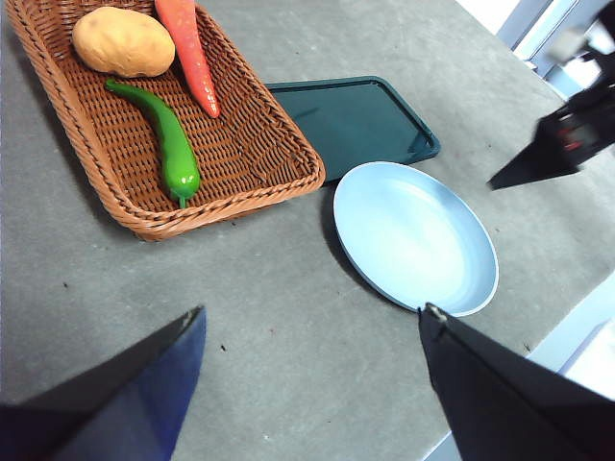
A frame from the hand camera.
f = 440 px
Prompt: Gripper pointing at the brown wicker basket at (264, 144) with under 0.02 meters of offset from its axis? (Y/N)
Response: N

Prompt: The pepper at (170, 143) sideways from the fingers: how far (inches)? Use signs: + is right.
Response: -5.0

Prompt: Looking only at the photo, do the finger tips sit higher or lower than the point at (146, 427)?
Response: higher

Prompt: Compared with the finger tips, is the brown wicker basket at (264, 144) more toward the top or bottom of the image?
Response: top

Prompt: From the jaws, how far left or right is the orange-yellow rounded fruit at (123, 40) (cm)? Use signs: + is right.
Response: -17.8

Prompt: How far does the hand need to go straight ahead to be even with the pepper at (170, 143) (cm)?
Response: 27.0

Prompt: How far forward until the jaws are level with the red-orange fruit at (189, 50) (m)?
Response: 0.370

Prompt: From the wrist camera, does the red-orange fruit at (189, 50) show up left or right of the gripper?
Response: left

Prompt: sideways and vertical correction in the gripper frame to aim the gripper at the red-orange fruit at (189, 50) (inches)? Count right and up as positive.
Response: -5.0, 3.5

